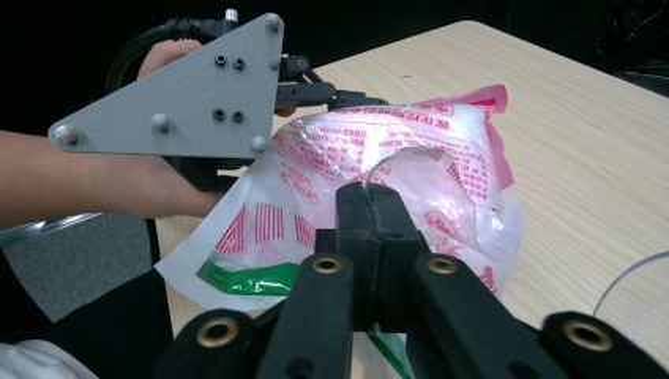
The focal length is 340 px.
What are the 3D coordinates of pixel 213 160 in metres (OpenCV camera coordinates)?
(-0.061, -0.015, 0.173)

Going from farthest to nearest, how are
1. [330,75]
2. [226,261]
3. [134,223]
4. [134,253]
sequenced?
[134,223] → [134,253] → [330,75] → [226,261]

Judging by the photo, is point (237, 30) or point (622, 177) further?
point (622, 177)

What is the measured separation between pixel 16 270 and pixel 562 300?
1469 millimetres

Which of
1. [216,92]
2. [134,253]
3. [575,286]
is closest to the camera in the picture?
[216,92]

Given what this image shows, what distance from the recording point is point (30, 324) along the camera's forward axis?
0.418 meters

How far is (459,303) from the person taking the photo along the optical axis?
2.39 inches

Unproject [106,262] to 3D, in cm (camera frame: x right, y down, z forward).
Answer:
(-72.2, 23.5, 108.1)

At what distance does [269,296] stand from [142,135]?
0.316ft

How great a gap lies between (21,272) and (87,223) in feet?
0.738

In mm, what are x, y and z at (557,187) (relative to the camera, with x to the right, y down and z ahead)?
(220, -2, 336)

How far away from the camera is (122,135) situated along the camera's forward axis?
11.4 cm

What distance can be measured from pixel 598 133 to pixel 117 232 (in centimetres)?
131.6

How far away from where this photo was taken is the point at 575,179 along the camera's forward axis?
0.341m

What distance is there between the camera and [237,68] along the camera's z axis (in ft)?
0.436

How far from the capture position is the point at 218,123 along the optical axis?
0.130 m

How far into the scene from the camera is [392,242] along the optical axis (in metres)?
0.080

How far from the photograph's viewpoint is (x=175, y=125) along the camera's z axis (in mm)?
123

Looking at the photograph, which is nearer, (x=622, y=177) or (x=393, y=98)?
(x=622, y=177)

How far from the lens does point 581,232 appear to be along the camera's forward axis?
29.8 cm

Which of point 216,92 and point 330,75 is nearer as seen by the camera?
point 216,92

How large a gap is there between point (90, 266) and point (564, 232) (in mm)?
1266

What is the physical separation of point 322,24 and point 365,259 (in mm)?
1264
